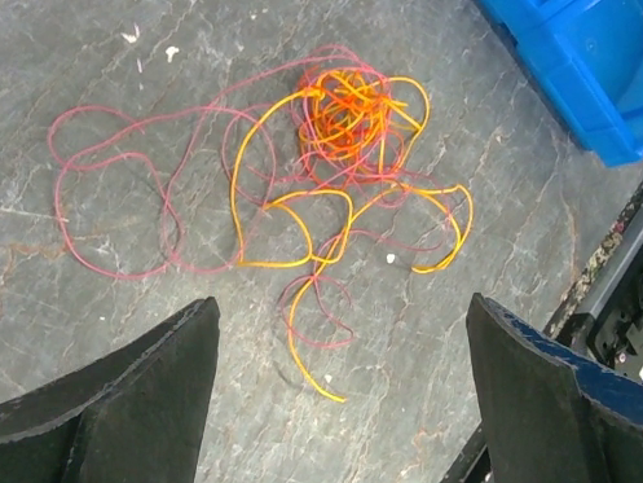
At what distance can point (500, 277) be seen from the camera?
46.1cm

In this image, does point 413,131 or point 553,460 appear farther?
point 413,131

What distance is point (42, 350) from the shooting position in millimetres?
303

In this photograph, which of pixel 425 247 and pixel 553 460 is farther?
pixel 425 247

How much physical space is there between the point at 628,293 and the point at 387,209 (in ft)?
0.92

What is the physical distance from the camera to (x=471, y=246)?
1.476ft

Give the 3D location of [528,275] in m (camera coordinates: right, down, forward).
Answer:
(0.180, 0.029, 0.476)

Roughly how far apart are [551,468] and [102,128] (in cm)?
30.8

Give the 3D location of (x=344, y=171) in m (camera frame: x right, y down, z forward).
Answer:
(0.017, -0.050, 0.400)

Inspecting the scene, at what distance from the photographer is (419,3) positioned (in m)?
0.45

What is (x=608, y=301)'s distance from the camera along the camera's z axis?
1.683 feet

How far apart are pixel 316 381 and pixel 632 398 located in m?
0.31

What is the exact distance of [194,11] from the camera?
0.36m

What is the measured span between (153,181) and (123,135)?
1.25 inches

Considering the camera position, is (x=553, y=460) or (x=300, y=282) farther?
(x=300, y=282)

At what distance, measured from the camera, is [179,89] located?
1.153 feet

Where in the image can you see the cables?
(342, 143)

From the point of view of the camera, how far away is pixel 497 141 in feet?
1.56
